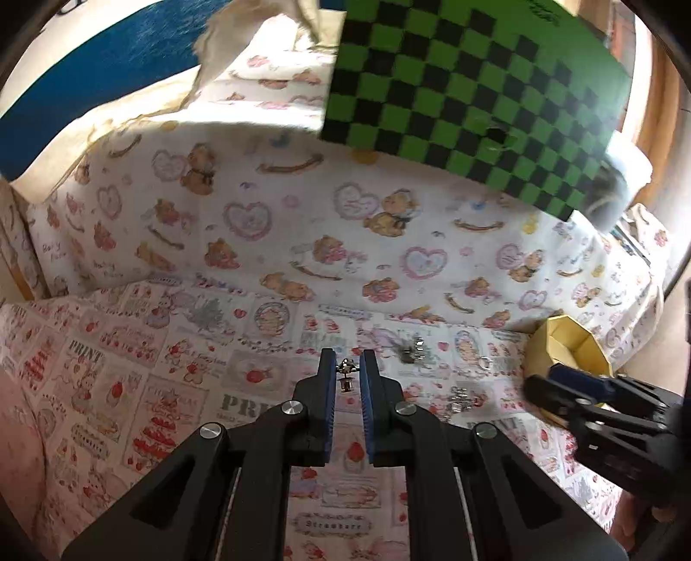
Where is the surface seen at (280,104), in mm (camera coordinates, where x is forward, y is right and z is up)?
(176, -53, 151)

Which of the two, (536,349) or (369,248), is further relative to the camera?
(536,349)

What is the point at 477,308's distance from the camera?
229mm

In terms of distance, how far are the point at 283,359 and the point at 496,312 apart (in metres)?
0.202

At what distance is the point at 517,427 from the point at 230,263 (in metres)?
0.276

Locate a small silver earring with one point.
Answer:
[345,370]

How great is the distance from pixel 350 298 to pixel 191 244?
0.457ft

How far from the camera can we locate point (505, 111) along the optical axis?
9.2cm

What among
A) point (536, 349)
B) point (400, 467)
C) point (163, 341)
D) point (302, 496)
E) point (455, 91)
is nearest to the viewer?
point (455, 91)

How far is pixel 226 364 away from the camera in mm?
167

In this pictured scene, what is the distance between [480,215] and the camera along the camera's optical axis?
0.527ft

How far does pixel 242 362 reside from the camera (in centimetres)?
17.1

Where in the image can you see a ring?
[486,364]

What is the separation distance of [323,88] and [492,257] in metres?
0.209

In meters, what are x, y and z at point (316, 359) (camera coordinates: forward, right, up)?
(0.185, -0.020, -0.051)

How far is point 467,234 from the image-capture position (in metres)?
0.173

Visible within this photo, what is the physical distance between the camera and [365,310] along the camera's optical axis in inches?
9.00

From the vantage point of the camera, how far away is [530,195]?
0.409 feet

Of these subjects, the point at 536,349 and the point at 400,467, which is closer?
the point at 400,467
